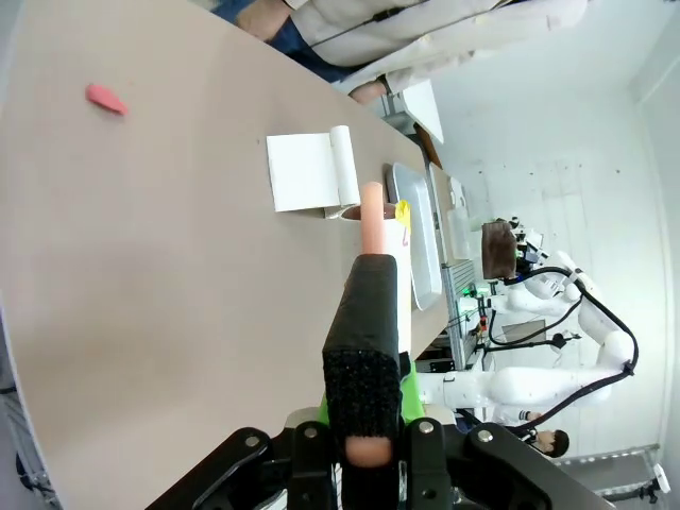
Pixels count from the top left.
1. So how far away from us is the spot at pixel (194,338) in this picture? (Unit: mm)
341mm
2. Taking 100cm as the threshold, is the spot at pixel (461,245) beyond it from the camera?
Yes
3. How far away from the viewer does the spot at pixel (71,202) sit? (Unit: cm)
24.5cm
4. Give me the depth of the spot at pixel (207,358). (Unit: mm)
352mm
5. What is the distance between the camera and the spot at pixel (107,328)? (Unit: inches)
10.3in
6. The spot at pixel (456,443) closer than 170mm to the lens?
Yes
